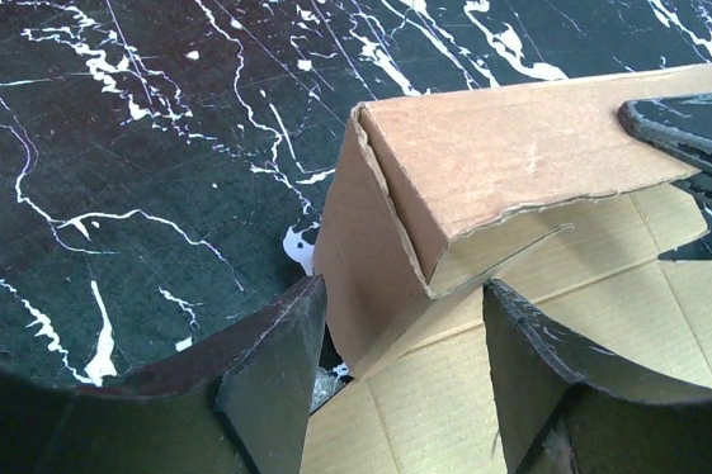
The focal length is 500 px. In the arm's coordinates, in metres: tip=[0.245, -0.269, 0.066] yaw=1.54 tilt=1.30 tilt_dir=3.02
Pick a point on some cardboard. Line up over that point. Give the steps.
Cardboard: pixel (454, 185)
Going straight down, the gripper lands at: (401, 291)
Offset right in the picture ≈ -0.002 m
Offset up in the picture ≈ 0.012 m
Picture right, in the arm's axes = (cos(yaw), sin(yaw)) = (cos(1.54), sin(1.54)) = (0.031, 1.000)
Picture up, in the arm's axes = (-sin(yaw), cos(yaw)) = (-1.000, 0.031)
Move = offset right * picture right + offset up * picture up = -0.002 * (0.031, 1.000) + 0.012 * (-1.000, 0.031) = (-0.012, -0.002) m
Target = tip + move = (0.245, -0.269) + (-0.012, -0.002) = (0.233, -0.271) m
Distance to move = sqrt((-0.012)^2 + (-0.002)^2) = 0.012 m
Lined up to begin with (within 0.02 m)? 0.012 < 0.02, so yes
